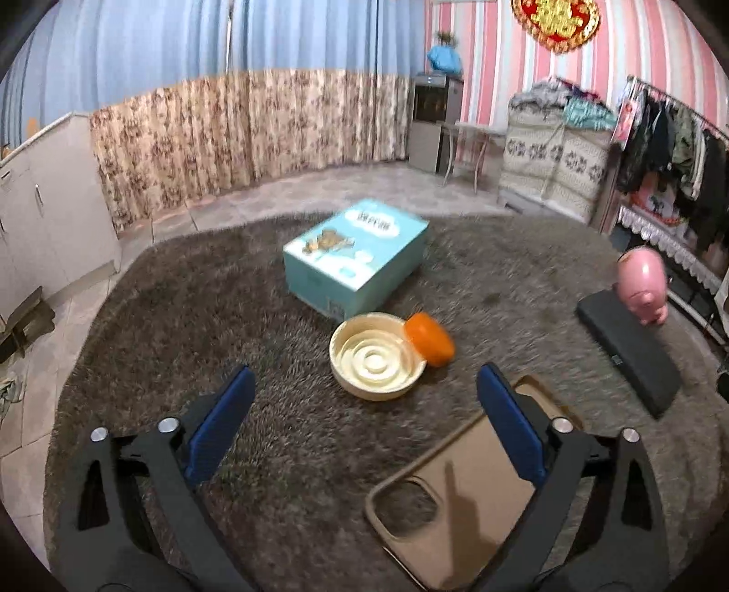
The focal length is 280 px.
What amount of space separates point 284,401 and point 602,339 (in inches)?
10.91

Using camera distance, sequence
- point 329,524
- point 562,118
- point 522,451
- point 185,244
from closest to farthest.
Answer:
point 522,451
point 329,524
point 185,244
point 562,118

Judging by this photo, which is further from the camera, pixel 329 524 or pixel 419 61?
pixel 419 61

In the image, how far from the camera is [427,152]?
2419 mm

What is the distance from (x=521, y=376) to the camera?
16.9 centimetres

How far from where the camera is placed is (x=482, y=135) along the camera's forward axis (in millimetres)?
2035

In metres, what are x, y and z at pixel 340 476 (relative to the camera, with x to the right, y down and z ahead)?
(-0.012, 0.097, 0.123)

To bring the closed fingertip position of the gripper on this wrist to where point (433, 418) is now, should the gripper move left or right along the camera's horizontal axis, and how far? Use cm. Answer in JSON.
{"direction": "right", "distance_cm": 4.2}

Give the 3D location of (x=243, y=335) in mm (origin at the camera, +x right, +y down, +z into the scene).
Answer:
(-87, 33, 190)

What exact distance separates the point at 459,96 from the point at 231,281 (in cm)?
279.3

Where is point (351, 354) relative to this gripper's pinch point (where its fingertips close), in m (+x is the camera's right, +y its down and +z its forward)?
(-0.008, 0.005, 0.044)

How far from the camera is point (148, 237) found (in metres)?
1.386

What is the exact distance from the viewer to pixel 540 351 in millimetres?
191

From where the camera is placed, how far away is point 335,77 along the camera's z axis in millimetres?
1849

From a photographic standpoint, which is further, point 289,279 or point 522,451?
point 289,279

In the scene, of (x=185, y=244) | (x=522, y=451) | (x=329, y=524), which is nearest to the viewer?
(x=522, y=451)

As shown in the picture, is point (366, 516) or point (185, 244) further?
point (185, 244)

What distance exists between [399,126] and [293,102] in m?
1.134

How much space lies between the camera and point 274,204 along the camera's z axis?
172.0cm

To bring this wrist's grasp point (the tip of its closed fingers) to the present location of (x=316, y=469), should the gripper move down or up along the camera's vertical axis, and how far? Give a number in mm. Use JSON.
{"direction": "down", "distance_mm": 59}

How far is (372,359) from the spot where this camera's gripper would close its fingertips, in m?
0.047

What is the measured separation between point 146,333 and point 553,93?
2249 mm

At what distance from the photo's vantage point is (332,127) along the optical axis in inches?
84.25

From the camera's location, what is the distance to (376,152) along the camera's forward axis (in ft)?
8.279

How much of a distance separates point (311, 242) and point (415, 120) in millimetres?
2747

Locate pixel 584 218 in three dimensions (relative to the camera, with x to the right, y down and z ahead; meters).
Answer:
(1.511, -0.494, 1.450)

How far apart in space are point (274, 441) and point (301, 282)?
0.381 ft
